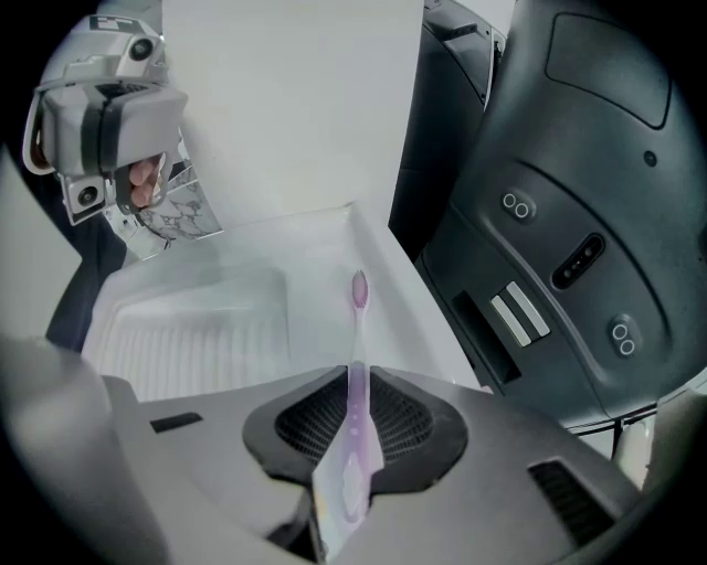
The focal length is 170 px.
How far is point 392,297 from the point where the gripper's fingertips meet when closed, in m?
0.061

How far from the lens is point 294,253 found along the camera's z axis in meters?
0.176

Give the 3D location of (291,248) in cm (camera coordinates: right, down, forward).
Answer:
(-7.3, -3.9, 17.8)

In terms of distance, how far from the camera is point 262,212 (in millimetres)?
182

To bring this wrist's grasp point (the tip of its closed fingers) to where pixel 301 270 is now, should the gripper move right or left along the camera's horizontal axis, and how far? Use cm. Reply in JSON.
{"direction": "left", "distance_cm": 5.0}

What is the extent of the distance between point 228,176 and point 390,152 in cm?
18.6

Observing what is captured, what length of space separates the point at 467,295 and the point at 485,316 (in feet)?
0.179

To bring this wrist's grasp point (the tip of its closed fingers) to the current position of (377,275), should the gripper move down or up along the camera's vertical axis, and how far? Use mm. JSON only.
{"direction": "up", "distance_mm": 60}

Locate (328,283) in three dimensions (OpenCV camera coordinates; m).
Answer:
(-0.026, 0.000, 0.157)

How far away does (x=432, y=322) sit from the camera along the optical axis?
111 mm

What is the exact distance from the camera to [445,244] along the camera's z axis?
0.332 metres

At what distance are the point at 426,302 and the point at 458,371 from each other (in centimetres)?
5.3

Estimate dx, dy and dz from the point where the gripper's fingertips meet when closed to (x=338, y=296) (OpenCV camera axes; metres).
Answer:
(-0.009, -0.041, 0.041)

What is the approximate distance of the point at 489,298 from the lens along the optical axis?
0.251m

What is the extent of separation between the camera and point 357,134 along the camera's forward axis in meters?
0.143

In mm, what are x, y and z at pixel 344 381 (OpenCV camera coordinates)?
(-8, 63, 98)

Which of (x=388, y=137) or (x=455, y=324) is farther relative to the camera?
(x=455, y=324)

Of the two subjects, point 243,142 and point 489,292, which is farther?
point 489,292

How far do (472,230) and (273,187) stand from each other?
12.56 inches

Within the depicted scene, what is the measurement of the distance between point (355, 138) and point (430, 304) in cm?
18.3

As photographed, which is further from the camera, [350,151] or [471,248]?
[471,248]

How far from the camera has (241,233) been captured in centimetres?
17.5

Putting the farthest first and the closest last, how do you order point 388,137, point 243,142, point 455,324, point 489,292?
point 455,324 > point 489,292 > point 388,137 > point 243,142

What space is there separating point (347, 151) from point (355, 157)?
11 mm

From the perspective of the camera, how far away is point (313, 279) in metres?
0.160

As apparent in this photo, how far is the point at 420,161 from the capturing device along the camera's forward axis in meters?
0.419

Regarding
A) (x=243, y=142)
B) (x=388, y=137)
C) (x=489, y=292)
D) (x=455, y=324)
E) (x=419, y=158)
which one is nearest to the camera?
(x=243, y=142)
